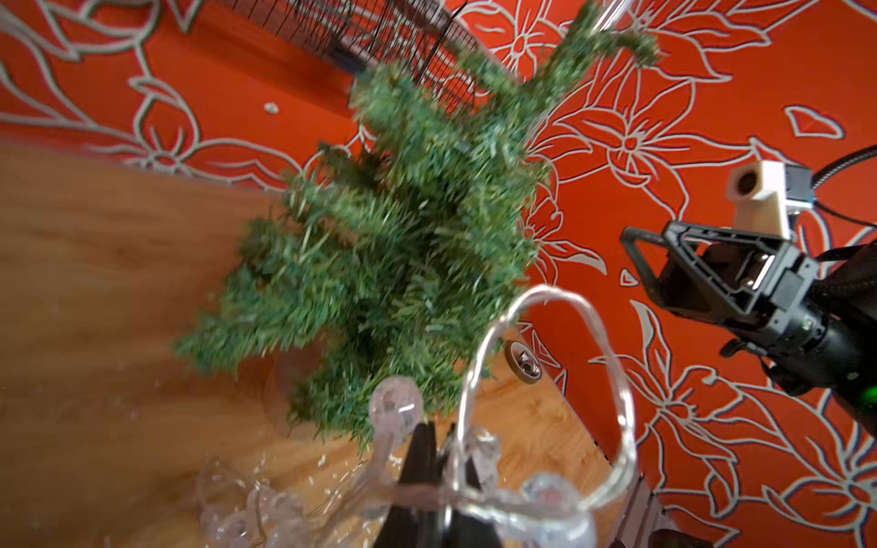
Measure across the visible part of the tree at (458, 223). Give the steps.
Real span: about 17.1 cm
Edge pixels: (332, 148), (527, 265)
Span in the image = sqrt((527 - 332)^2 + (265 - 148)^2) = 227 px
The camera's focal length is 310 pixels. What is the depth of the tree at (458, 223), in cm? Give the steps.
Depth = focal length * real span / span in the image = 310 * 17.1 / 227 = 23.4 cm
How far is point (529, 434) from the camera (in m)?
0.533
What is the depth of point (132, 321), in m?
0.309
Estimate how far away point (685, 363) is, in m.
0.613
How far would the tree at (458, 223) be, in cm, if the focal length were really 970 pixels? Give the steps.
Depth = focal length * real span / span in the image = 970 * 17.1 / 227 = 73.1 cm
